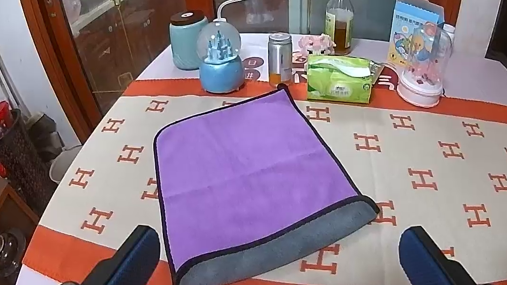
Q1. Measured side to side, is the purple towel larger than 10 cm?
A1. yes

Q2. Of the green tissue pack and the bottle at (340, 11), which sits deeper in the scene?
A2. the bottle

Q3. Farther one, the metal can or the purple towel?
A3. the metal can

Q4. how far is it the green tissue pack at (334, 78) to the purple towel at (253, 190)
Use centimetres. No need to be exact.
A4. 28 cm

